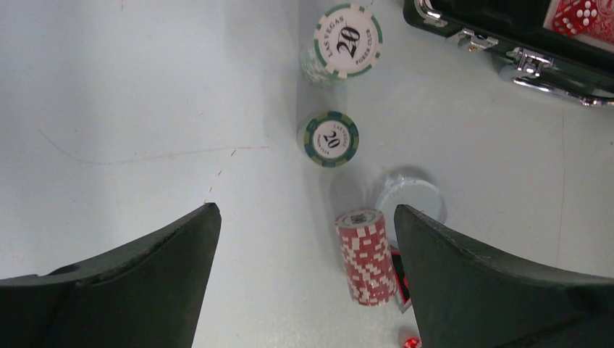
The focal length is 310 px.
Please report the distance between the fingertips and the red die located at (574,18). Answer: 24.4 cm
